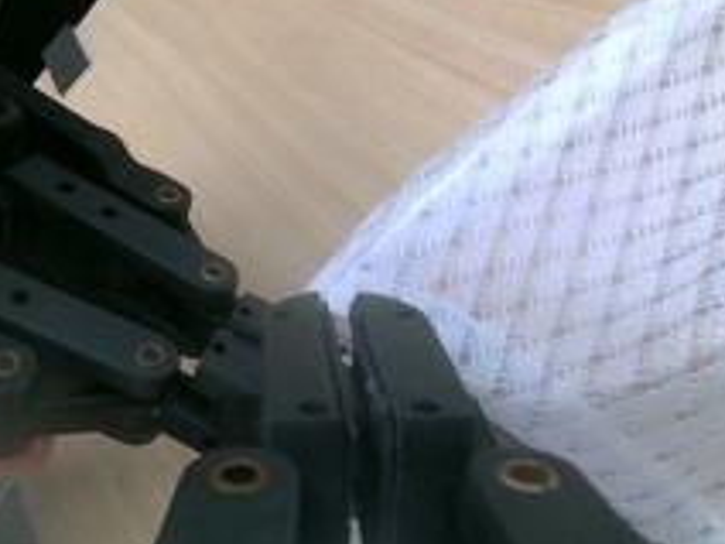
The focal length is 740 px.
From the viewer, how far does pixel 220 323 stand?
5.05 inches

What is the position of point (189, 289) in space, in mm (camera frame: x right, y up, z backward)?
(-30, -3, -127)

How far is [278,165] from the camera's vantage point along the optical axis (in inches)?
8.98

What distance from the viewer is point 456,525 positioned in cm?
7.4

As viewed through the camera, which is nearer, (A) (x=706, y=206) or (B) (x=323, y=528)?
(B) (x=323, y=528)

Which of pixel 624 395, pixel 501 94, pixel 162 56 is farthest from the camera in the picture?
pixel 162 56

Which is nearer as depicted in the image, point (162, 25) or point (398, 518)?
point (398, 518)

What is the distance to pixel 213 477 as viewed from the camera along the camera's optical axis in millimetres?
66

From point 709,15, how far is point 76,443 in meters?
0.20

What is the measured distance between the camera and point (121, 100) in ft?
0.97

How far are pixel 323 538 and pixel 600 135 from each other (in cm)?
10.9

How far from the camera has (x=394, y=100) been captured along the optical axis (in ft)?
0.70

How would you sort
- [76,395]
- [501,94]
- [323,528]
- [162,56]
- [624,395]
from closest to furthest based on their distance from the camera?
[323,528] → [76,395] → [624,395] → [501,94] → [162,56]

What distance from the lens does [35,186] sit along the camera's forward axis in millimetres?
130

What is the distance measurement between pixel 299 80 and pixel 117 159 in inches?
4.22

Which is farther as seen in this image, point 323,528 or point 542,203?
point 542,203

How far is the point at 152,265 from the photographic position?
0.418 feet

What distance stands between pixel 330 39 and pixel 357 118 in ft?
0.12

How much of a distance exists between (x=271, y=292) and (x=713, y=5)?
12.1cm

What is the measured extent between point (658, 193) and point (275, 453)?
0.10 m

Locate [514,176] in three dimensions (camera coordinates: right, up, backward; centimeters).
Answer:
(2.9, 1.9, -15.2)

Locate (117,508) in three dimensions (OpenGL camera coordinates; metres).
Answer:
(-0.071, -0.068, -0.205)

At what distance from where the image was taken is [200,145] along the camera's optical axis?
25.5 centimetres
